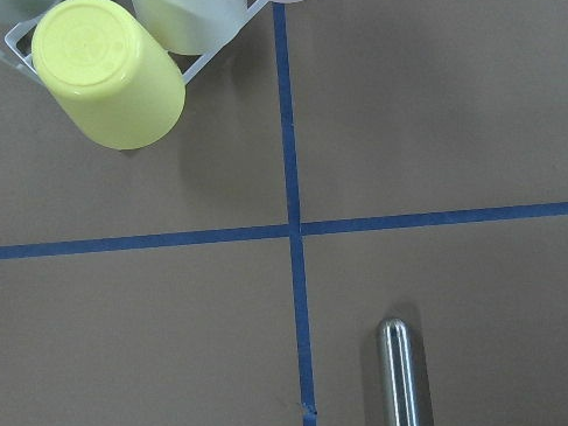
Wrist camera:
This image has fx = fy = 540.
> Not the pixel distance, the real one: how far is the spot at pixel [140, 312] from the spot at pixel [390, 216]?
Roughly 20.5 cm in a straight line.
> From this vantage point, how far off is the spot at pixel [344, 132]?
42.5 cm or so.
> Camera-to-spot at pixel [286, 155] range?
I'd say 42.7 cm.
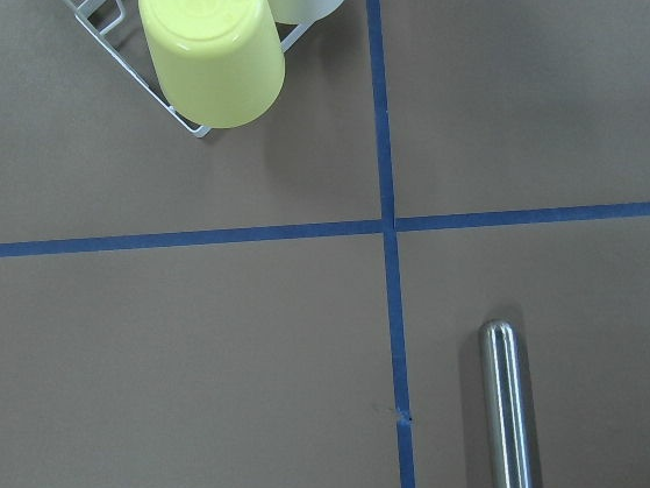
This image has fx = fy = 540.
> Not the pixel distance, the real one: how far is the spot at pixel [9, 62] from the spot at pixel [41, 141]?
Roughly 6.7 cm in a straight line.
> From this vantage point, how far off is the spot at pixel [609, 318]?
38.1 cm or so.
> Camera-to-spot at pixel [9, 62] range?
I'd say 40.5 cm.
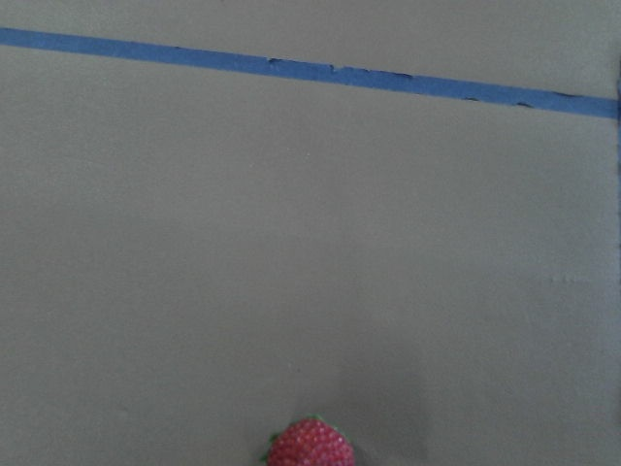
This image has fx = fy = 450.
> Not the pixel distance, the real one: how far is the spot at pixel [244, 352] from the spot at pixel [440, 152]?
Roughly 12.2 cm in a straight line.
> From this vantage point, how far off is the spot at pixel [363, 127]?
20.8 cm or so.
> Camera-to-spot at pixel [605, 373] range?
I'd say 17.8 cm.
